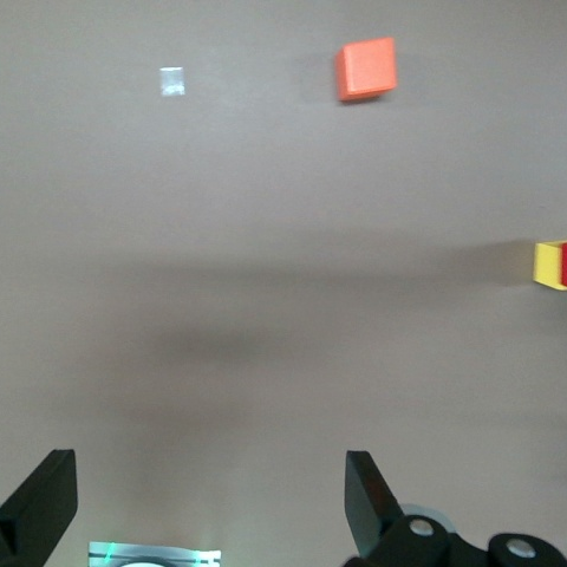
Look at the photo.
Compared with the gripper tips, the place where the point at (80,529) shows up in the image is lower.
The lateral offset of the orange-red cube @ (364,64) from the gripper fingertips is 136 mm right.
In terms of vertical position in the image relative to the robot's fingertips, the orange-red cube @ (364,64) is further up.
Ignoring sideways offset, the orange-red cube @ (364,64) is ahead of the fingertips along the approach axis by 325 mm.
